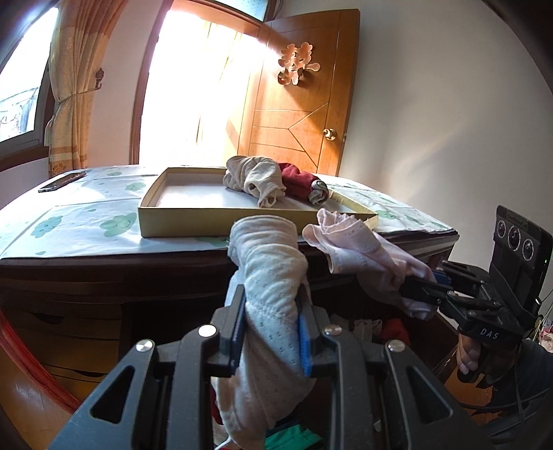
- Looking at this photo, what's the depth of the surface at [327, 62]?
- 32.8 inches
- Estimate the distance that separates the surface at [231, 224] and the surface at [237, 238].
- 2.8 inches
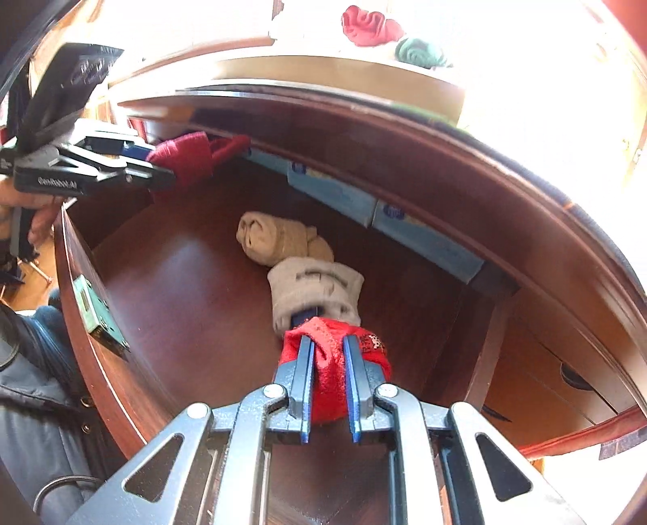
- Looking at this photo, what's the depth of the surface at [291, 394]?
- 3.0 inches
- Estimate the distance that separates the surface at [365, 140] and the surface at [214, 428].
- 10.2 inches
